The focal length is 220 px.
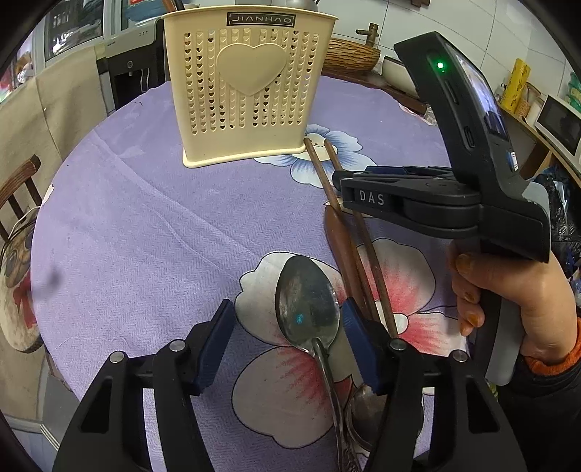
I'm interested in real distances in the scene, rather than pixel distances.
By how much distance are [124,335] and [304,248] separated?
13.8 cm

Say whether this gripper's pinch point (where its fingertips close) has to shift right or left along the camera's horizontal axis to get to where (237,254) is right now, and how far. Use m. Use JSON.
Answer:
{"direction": "left", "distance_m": 0.036}

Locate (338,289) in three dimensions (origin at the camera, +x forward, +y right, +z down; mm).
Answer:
(141, 32, 30)

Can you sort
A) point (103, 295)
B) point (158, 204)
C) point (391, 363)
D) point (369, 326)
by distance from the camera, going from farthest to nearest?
point (158, 204), point (103, 295), point (369, 326), point (391, 363)

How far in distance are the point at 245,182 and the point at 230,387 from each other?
0.163 m

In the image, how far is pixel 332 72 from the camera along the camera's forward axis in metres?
0.622

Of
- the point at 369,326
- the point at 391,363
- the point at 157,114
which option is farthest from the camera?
the point at 157,114

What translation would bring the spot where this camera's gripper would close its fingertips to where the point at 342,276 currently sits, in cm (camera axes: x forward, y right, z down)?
(1.6, 3.6, -1.3)

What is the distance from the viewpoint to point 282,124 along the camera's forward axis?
19.8 centimetres

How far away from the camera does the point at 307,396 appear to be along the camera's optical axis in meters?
0.101

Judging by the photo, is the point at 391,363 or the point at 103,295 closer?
the point at 391,363

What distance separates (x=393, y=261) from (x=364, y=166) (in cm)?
12.3

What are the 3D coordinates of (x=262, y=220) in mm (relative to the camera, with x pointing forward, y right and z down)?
(168, -21, -18)

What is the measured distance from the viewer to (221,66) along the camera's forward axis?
0.127 metres

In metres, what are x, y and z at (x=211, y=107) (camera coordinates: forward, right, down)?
(0.160, -0.069, -0.121)

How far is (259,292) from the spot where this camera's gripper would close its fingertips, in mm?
19

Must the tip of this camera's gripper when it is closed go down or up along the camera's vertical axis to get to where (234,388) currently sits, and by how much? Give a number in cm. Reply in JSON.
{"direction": "down", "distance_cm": 4.3}

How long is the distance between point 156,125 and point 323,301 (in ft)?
1.070

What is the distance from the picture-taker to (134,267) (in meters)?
0.131

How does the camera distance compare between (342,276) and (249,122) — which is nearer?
(342,276)

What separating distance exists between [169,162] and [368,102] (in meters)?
0.417

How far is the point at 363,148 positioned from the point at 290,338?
9.64 inches

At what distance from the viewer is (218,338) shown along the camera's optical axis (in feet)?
0.269

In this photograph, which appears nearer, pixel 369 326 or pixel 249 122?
pixel 369 326

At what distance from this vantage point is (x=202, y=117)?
16.3 centimetres

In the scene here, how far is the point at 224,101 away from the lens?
0.157 m

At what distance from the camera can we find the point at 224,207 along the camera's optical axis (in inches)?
6.78
